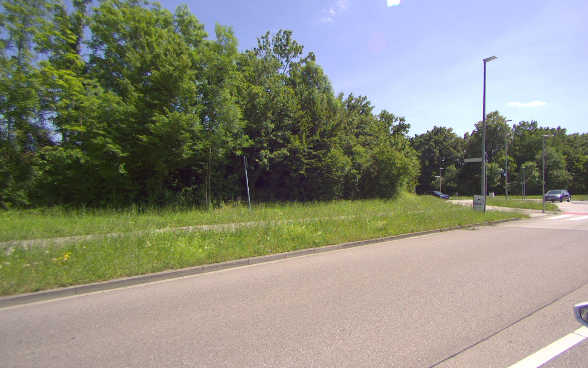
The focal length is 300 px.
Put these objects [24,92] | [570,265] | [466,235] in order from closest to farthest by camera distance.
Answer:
[570,265] < [466,235] < [24,92]

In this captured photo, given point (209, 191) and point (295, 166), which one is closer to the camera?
point (209, 191)

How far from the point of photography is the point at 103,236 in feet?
21.3

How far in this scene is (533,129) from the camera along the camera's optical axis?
6517 centimetres

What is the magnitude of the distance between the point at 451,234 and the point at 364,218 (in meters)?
3.07

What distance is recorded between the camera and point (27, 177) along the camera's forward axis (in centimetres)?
1424

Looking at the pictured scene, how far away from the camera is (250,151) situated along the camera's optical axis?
19915 mm

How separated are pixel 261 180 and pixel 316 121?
5577 millimetres

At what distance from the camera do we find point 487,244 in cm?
850

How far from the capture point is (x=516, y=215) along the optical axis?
17.4 metres

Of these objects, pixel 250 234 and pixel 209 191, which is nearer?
pixel 250 234

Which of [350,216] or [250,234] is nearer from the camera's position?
[250,234]

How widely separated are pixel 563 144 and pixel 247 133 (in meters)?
83.4

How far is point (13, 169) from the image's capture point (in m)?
13.6

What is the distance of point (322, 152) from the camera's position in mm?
21888

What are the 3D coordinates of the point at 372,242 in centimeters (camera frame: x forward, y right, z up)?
(901, 227, -160)

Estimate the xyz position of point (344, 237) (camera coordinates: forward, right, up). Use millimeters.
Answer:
(8908, 1418, -1441)

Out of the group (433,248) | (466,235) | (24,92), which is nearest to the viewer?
(433,248)

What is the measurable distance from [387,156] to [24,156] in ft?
73.2

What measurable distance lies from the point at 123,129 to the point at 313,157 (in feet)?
34.8

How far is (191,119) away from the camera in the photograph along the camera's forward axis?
14591 mm

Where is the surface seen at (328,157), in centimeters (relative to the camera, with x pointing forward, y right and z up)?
(2033, 217, 187)

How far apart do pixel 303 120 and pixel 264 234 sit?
14308 mm
